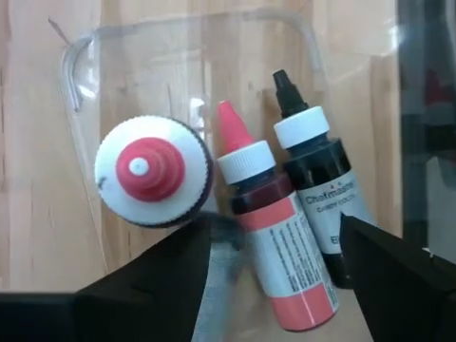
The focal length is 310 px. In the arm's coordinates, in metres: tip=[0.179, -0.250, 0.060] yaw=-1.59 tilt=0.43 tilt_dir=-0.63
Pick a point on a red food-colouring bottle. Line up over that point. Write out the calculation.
Red food-colouring bottle: at (272, 241)
Spot straight below the gripper: (257, 217)
Error right in the image ~ 0.007 m
Error up in the image ~ -0.011 m
Image right, in the arm's axes = (cos(yaw), sin(yaw)) = (cos(-1.59), sin(-1.59)) = (-0.019, -1.000)
Image up, in the arm's axes = (-sin(yaw), cos(yaw)) = (1.000, -0.019)
Move = error right * image right + error up * image up = 0.007 * (-0.019, -1.000) + (-0.011) * (1.000, -0.019) = (-0.011, -0.007) m
Target = tip + move = (0.179, -0.250) + (-0.011, -0.007) = (0.168, -0.257) m
Distance to move = sqrt((-0.011)**2 + (-0.007)**2) = 0.013 m
Lined up already (within 0.02 m)? 0.013 < 0.02, so yes
